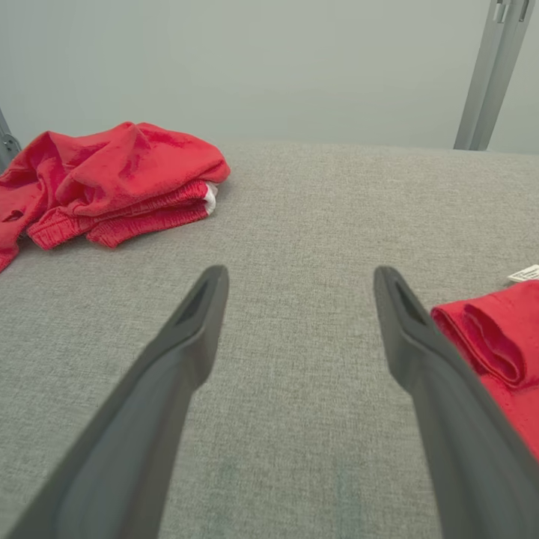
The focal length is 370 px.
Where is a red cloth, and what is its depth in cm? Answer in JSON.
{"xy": [111, 186], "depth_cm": 22.9}
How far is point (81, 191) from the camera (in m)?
0.246
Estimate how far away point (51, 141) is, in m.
0.259
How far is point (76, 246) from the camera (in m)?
0.263
